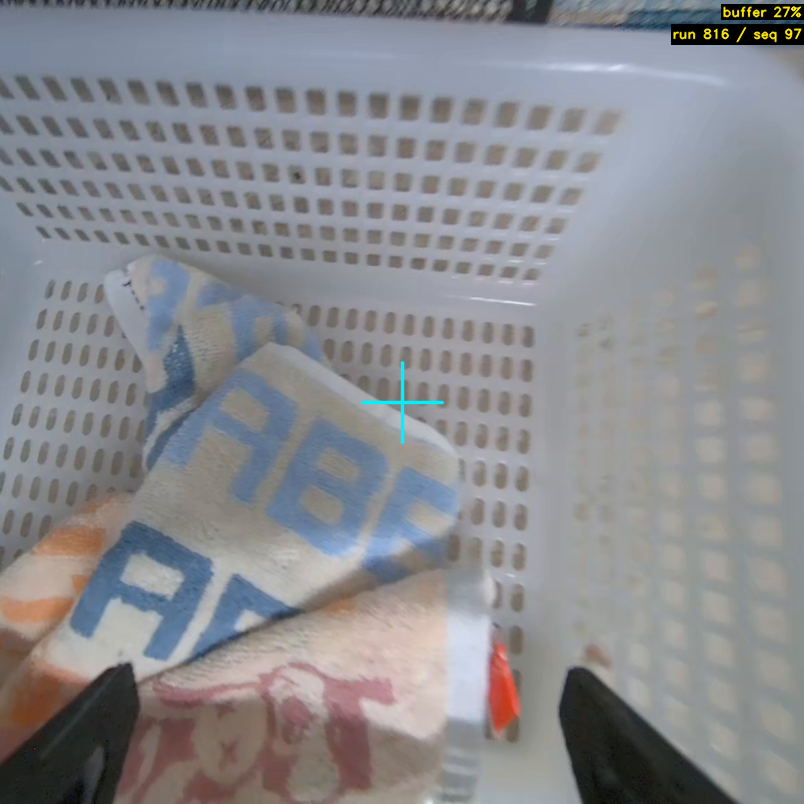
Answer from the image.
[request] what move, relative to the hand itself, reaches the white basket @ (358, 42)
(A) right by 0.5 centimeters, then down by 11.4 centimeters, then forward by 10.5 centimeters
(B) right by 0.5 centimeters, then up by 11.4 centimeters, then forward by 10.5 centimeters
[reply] B
